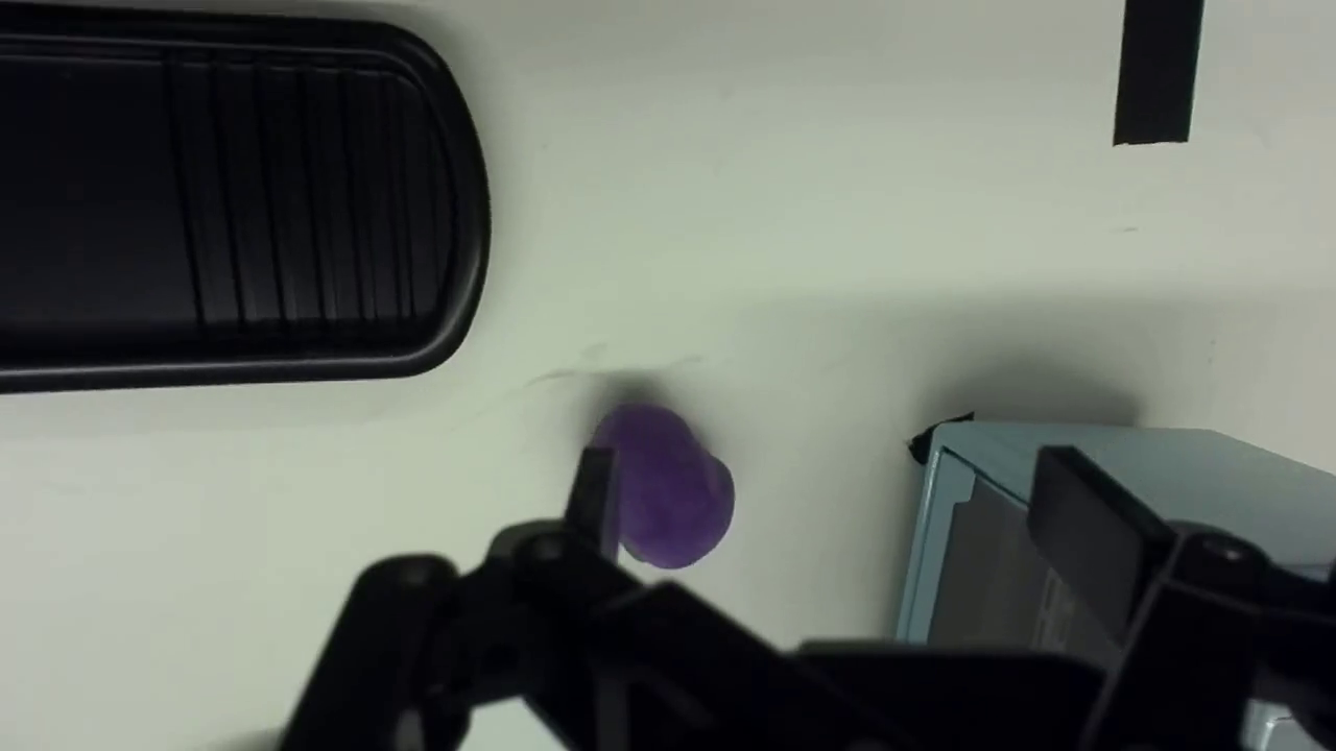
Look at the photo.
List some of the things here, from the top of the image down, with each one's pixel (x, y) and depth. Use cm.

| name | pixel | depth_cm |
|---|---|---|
| black tray | [186, 198] | 33.4 |
| purple eggplant toy | [674, 501] | 36.2 |

